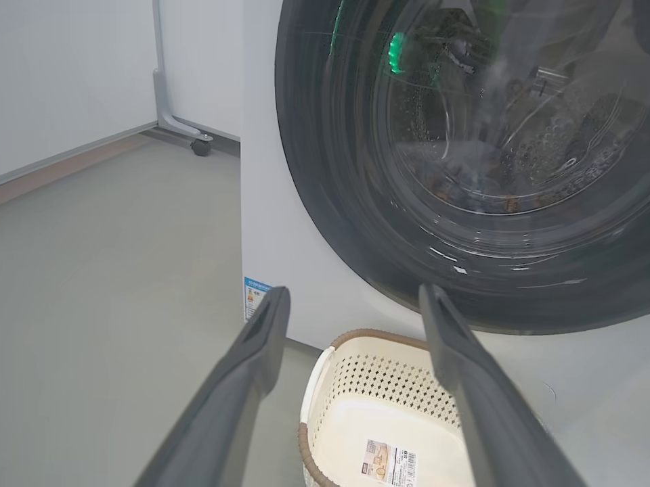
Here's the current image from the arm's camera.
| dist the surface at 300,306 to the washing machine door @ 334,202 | 191 mm. |
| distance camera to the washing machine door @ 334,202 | 339 mm. |
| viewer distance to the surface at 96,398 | 433 mm. |
